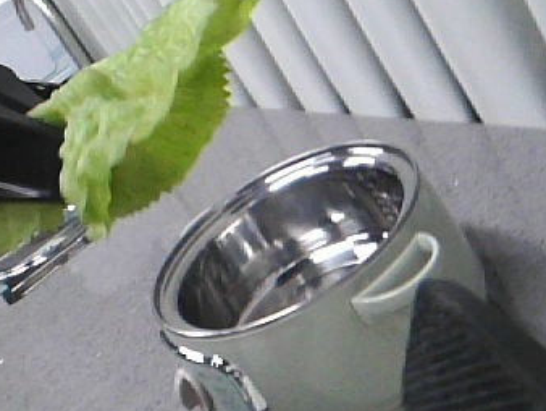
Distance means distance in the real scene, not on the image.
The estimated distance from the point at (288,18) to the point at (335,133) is one hundred seventy millimetres.
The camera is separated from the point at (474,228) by seven hundred sixty-six millimetres.
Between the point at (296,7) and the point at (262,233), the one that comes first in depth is the point at (262,233).
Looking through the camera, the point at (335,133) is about one thousand one hundred eight millimetres away.
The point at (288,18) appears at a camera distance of one thousand fifty-nine millimetres.
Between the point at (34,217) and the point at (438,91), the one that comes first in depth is the point at (34,217).
